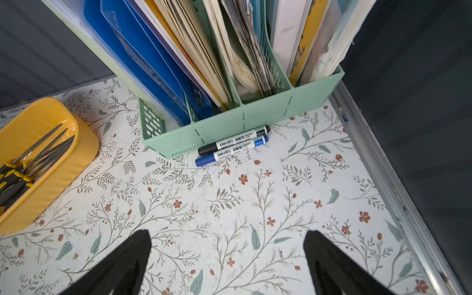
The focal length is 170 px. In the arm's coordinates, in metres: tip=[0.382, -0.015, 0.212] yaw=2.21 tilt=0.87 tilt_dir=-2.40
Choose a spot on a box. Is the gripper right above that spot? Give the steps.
Box: at (51, 179)
Where the gripper would land: (243, 225)
Error right in the picture ≈ -0.345 m
Error up in the picture ≈ 0.069 m
Picture right, in the arm's axes = (cos(yaw), sin(yaw)) = (cos(2.21), sin(2.21)) = (-0.597, 0.803)
Picture up, in the arm's axes = (-sin(yaw), cos(yaw)) = (-0.803, -0.597)
Move = error right × picture right + error up × picture up = -0.345 × (-0.597, 0.803) + 0.069 × (-0.803, -0.597) = (0.151, -0.318) m
Goal = tip + move = (0.382, -0.015) + (0.151, -0.318) = (0.533, -0.333) m
Distance to move = √(0.151² + (-0.318)²) = 0.352 m
Lined up (within 0.02 m)? 0.352 ≥ 0.02, so no
